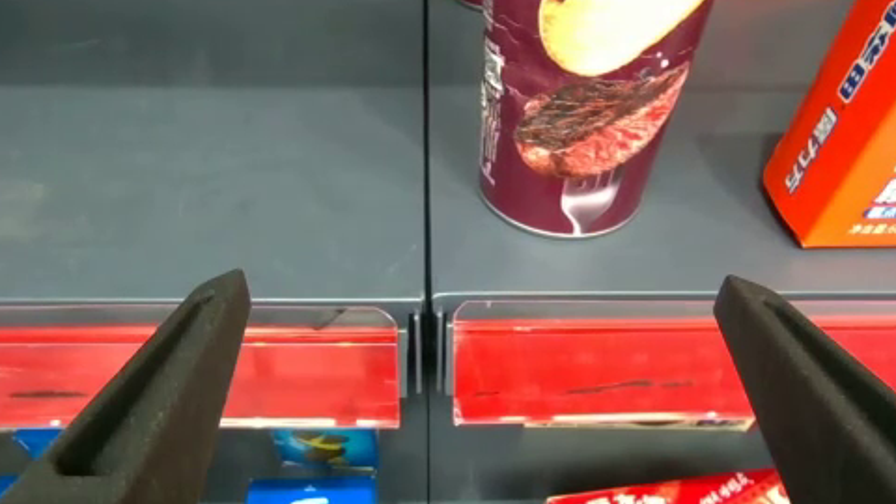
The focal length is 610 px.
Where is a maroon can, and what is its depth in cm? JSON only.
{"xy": [592, 34], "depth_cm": 17.4}
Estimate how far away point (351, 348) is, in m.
0.215
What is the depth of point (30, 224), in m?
0.239
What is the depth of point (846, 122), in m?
0.201
